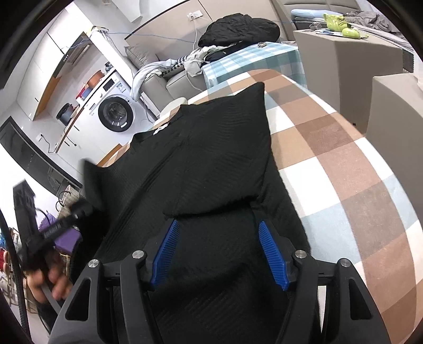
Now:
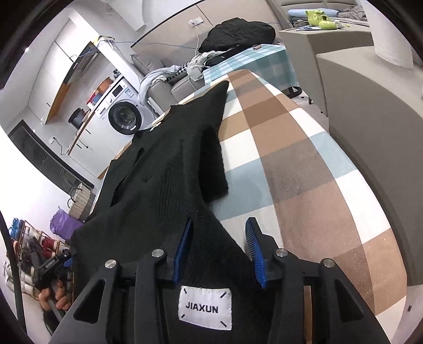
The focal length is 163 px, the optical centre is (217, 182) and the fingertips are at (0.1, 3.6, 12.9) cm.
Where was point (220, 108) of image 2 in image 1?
[264, 116]
